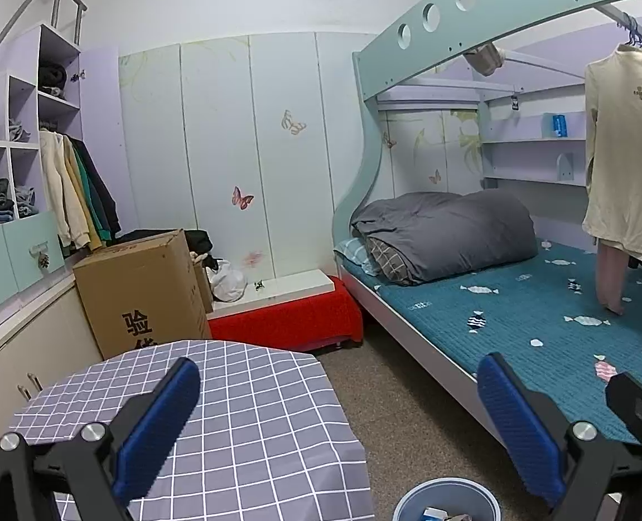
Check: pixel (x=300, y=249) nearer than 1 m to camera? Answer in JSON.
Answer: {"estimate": false}
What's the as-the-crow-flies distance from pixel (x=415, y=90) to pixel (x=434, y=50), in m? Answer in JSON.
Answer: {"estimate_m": 0.88}
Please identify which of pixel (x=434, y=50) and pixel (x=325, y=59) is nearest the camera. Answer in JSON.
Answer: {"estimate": "pixel (x=434, y=50)"}
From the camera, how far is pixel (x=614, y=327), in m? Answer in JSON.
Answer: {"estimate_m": 0.81}
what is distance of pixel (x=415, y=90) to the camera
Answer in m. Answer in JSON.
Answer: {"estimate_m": 1.91}
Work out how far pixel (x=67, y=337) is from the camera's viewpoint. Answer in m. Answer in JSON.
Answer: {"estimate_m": 0.97}
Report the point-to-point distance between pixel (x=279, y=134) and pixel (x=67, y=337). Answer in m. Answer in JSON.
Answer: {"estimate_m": 1.48}
